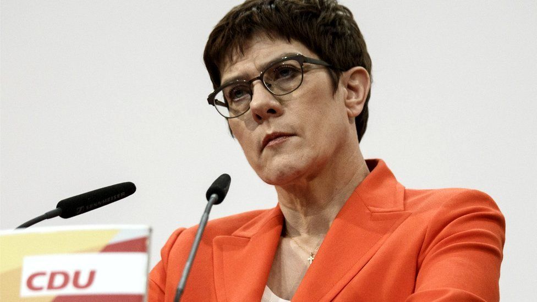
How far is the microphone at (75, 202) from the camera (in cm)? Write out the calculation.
Edges: (16, 227), (136, 187)
True span parallel to the image plane ≈ 14.1 cm
Apparent span = √((136 - 16)² + (227 - 187)²) = 126 px
Focal length ≈ 3230 px
Depth = focal length × true span / apparent span = 3230 × 14.1 / 126 = 361.5 cm
